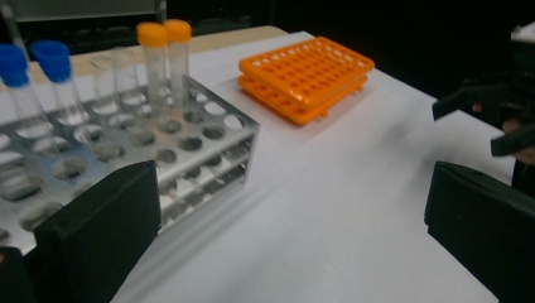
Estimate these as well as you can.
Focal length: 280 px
Farther one, the orange cap near (150, 30) or the orange rack near (299, 77)? -> the orange rack
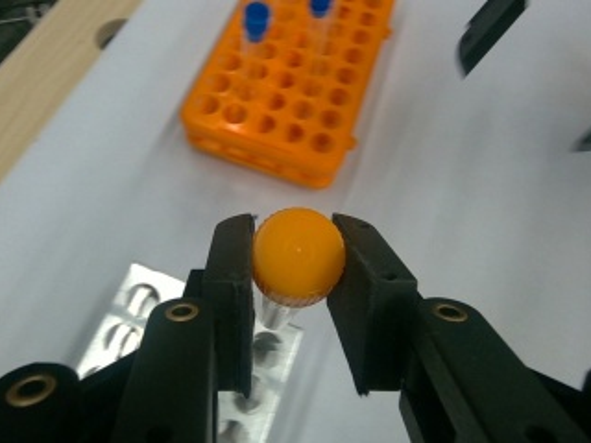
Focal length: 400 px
Farther one, the orange cap near (300, 244) or the blue cap near (253, 19)? -> the blue cap
